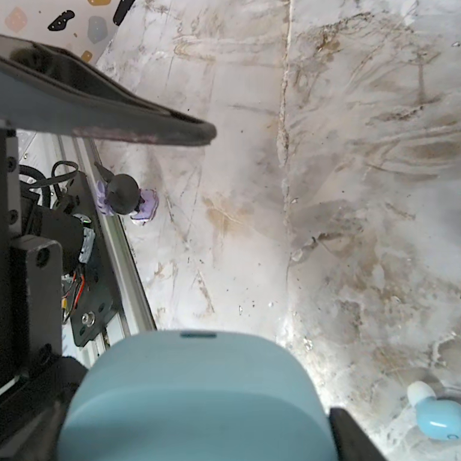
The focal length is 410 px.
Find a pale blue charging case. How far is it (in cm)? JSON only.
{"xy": [199, 453], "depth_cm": 8.0}
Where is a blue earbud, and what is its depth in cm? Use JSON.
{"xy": [443, 418], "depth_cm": 17.8}
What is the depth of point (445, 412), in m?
0.179
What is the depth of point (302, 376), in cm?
8.9
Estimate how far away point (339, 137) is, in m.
0.269
